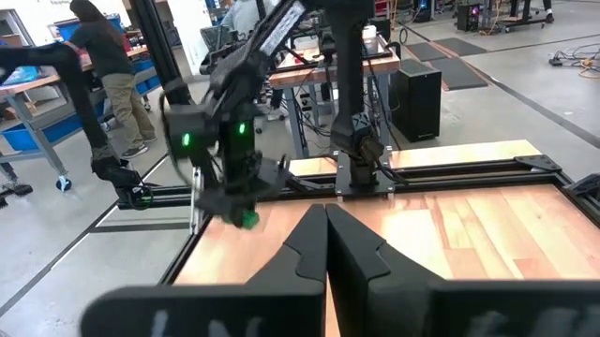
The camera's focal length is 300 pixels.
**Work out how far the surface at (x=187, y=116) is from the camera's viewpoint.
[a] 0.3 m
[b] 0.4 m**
b

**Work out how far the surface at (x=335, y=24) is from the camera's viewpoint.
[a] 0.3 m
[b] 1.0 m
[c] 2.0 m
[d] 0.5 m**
d

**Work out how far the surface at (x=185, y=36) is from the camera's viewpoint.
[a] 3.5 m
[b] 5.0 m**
b

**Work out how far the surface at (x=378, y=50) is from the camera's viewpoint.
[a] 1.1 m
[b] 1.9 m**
b

